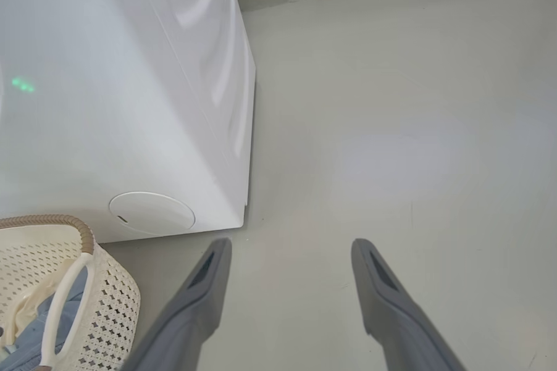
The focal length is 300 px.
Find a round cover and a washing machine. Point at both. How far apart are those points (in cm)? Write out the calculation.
Round cover: at (151, 213), depth ≈ 37.2 cm
Washing machine: at (103, 99), depth ≈ 23.8 cm
Difference in the image plane ≈ 9.9 cm
Depth difference = 37.2 - 23.8 = 13.4 cm
Total distance = √(difference in the image plane² + depth difference²) = √(9.9² + 13.4²) = 16.7 cm
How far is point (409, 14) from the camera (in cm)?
63.8
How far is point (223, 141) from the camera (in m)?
0.366
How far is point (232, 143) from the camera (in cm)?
40.2
